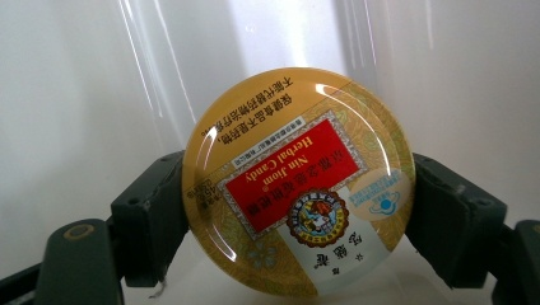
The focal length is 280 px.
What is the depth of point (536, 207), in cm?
20.4
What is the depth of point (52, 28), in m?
0.167
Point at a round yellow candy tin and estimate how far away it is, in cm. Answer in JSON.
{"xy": [298, 173], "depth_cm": 7.9}
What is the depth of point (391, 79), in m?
0.182
